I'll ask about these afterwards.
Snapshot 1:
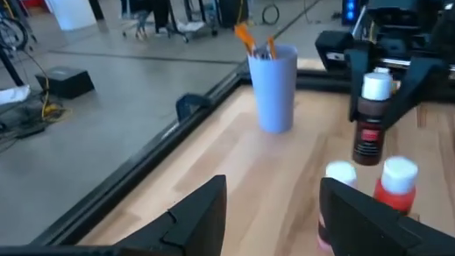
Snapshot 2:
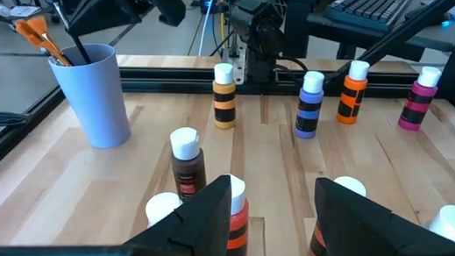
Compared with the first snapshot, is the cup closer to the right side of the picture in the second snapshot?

no

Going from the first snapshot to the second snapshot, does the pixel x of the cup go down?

yes

